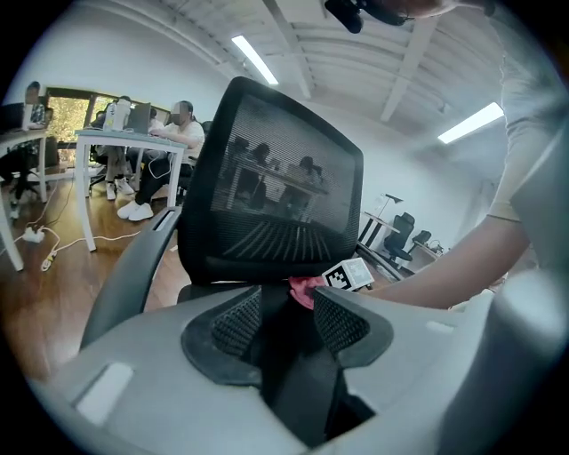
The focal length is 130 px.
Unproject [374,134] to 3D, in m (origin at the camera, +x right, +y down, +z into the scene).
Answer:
(1.756, -1.775, 2.078)

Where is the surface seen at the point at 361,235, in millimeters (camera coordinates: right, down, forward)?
(1293, 206, 2122)

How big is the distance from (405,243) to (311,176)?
307.9 cm

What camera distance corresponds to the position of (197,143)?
0.93 meters

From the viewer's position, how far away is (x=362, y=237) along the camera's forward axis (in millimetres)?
2118

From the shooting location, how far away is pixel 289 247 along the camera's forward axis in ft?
1.08

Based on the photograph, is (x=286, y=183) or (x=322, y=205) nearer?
(x=286, y=183)

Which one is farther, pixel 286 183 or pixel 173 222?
pixel 286 183

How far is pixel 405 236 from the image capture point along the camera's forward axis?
2.09m

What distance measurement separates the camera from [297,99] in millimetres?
2409

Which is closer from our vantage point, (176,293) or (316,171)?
(316,171)

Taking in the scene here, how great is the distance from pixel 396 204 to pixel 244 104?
304.4 cm

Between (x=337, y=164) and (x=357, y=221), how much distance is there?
193mm

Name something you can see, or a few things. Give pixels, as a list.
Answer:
- desk [134,143]

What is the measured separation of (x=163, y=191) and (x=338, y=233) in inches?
70.55

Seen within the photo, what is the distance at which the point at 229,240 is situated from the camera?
248mm

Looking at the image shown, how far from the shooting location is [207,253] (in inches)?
9.10

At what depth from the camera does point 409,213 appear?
2151mm
